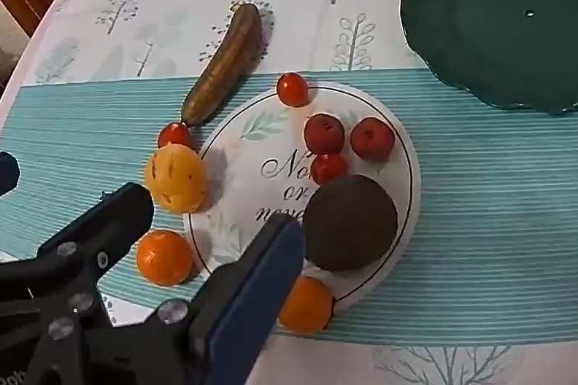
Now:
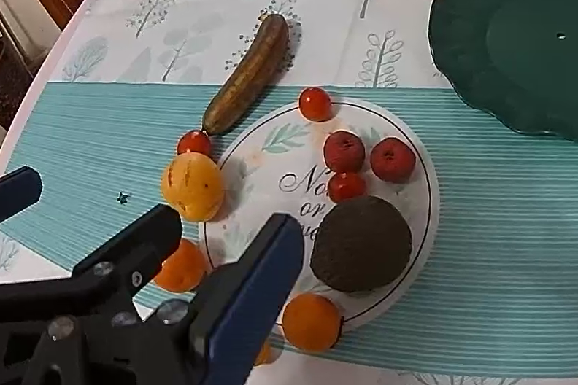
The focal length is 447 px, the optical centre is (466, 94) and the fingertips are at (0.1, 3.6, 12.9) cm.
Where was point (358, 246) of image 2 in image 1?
[345, 227]
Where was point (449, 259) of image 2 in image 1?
[434, 233]
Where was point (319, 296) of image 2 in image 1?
[309, 278]
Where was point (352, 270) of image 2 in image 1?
[340, 251]
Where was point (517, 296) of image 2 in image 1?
[502, 265]
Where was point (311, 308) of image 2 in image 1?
[303, 292]
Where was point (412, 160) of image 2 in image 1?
[391, 139]
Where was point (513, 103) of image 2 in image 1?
[487, 79]
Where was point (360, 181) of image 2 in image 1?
[342, 161]
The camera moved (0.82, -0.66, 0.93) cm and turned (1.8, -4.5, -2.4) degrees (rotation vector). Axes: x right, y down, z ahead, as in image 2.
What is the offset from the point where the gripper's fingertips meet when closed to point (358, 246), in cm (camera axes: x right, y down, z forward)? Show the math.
Match in image 1: (345, 227)
Lens distortion: large, but it has little effect on this depth
With the camera's turn undone = (345, 227) rotated by (-1.8, 4.5, 2.4) degrees = (375, 235)
Shift in x = 375 − 358 = 17 px
Pixels from centre = 375 − 466 = -91 px
Depth = (focal length × move right − pixels from centre × move ahead) / shift = (447 × 0.82 − (-91) × 0.93) / 17 = (366.54 − (-84.63)) / 17 = 451.17 / 17 = 26.5 cm
Right of the camera ≈ -6.8 cm
Down from the camera ≈ 9.7 cm
From the fingertips = (right, down, depth) − fingertips = (-6.8, 9.7, 26.5) − (0.1, 3.6, 12.9) = (-6.9, 6.1, 13.6) cm
If I closed now, would that point be between the fingertips? no
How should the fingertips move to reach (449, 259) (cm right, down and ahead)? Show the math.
Match in image 1: (434, 233)
Lens distortion: too large to triangulate
Estimated depth ≈ 29.6 cm
Right of the camera ≈ -1.1 cm
Down from the camera ≈ 11.6 cm
From the fingertips = (right, down, depth) − fingertips = (-1.1, 11.6, 29.6) − (0.1, 3.6, 12.9) = (-1.2, 8.0, 16.7) cm
If I closed now, would that point be between the fingertips? no
